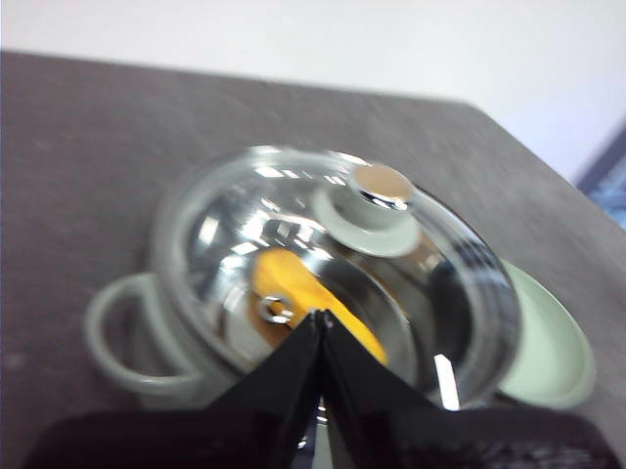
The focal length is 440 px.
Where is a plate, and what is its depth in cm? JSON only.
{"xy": [551, 373], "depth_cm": 46.7}
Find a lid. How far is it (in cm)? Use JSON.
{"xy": [379, 241], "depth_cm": 25.6}
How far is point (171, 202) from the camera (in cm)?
28.2
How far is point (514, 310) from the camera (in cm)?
31.0
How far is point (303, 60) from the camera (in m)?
0.82
